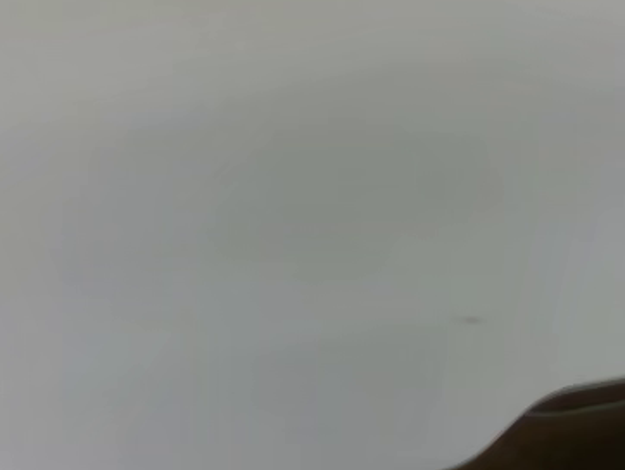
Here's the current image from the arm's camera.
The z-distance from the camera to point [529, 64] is 0.474 m.
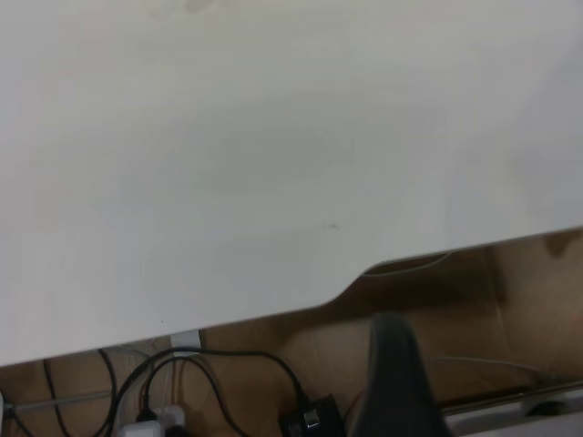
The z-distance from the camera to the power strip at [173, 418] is 1.304 m.
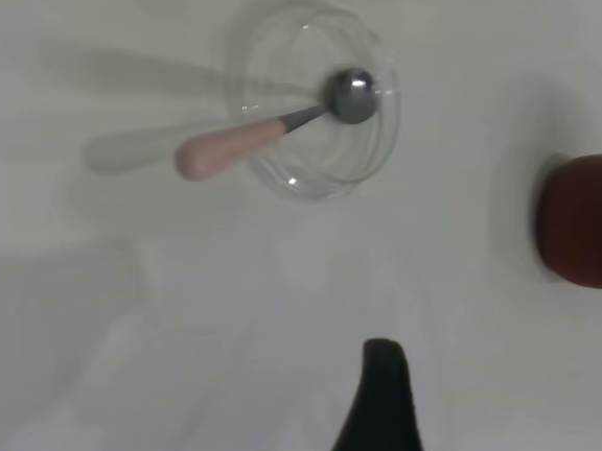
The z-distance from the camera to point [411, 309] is 0.352 m.
